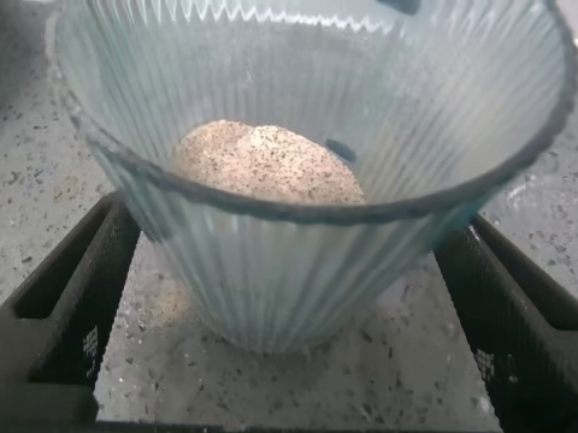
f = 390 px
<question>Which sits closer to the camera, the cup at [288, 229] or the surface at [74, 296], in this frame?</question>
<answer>The cup at [288, 229] is closer.</answer>
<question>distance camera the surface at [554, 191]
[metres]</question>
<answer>0.189 m.</answer>
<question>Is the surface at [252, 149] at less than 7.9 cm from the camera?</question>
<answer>No.</answer>
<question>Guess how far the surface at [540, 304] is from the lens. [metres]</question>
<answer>That's 0.086 m.</answer>
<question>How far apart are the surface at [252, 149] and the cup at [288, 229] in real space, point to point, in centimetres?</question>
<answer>10.1 cm or so.</answer>
